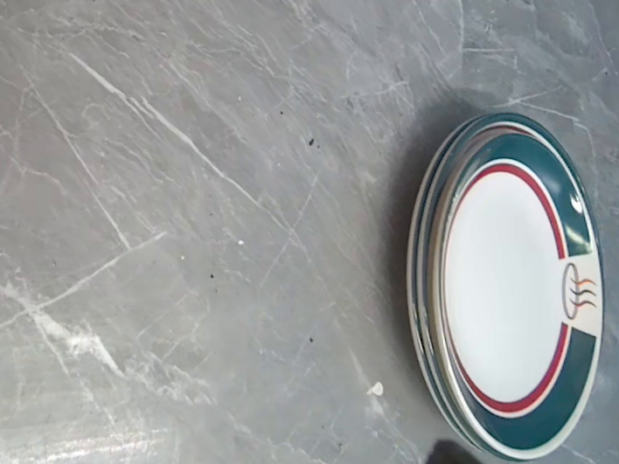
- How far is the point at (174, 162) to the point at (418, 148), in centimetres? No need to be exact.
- 19cm.
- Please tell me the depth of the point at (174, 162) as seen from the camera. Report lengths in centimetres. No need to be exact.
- 28cm.
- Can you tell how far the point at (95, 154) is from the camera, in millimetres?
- 247mm.
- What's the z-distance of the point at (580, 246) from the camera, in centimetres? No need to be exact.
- 47cm.
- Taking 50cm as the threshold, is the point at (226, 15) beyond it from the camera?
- No.
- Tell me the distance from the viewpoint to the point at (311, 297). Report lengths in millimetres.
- 343mm.
